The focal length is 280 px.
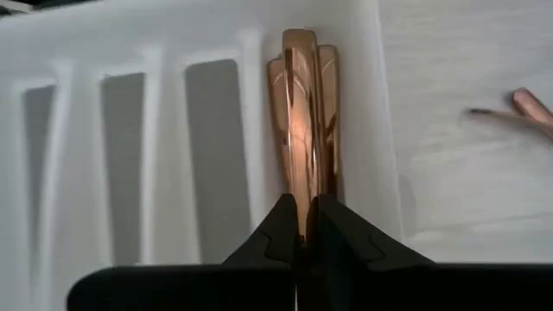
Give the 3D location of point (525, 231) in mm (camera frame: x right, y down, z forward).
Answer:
(140, 42, 155)

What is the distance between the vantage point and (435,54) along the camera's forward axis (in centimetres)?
16.5

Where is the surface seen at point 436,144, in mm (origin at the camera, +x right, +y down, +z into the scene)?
(94, -7, 162)

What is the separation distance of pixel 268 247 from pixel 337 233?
0.022 meters

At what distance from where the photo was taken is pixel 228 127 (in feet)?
0.549

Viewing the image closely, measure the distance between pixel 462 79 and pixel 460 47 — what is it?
0.063 feet

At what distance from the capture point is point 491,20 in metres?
0.162

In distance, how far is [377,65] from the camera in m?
0.164

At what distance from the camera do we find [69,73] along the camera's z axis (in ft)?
0.539

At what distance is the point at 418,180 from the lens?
6.38 inches

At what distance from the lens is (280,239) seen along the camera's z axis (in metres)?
0.069

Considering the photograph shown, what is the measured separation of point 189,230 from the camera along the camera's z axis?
16.6 cm

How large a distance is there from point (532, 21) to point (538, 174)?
0.289ft

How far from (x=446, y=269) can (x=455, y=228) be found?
148 millimetres
